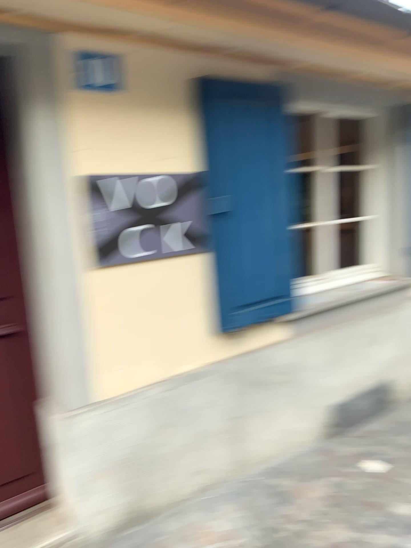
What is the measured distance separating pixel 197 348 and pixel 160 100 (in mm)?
1210

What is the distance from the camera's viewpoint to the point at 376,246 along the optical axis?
3.58 m

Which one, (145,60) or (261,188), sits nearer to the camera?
(145,60)

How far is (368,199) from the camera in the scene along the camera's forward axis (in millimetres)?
3525

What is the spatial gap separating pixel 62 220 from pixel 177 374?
3.04 ft

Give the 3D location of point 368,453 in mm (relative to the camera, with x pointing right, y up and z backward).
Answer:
(996, -1116, -2812)

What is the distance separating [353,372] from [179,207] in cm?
184

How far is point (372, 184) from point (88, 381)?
2.62m

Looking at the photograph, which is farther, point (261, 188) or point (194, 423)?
point (261, 188)

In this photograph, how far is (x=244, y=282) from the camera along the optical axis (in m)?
2.43

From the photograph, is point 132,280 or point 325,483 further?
point 325,483

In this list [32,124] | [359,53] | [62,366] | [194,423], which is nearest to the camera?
[32,124]

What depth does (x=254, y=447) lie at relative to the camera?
261cm

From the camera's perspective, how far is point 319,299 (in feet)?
9.70

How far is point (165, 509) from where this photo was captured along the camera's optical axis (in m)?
2.23

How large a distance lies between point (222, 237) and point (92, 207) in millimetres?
698

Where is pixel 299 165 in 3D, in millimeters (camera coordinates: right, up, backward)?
(622, 716, -3045)

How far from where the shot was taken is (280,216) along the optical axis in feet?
8.43

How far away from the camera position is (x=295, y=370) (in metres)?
2.79

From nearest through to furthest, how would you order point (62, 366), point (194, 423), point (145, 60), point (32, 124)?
point (32, 124) < point (62, 366) < point (145, 60) < point (194, 423)

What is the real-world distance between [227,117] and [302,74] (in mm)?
718

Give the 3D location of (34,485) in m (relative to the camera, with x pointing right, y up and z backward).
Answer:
(-0.79, -0.98, -2.10)

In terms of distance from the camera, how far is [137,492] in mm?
2123
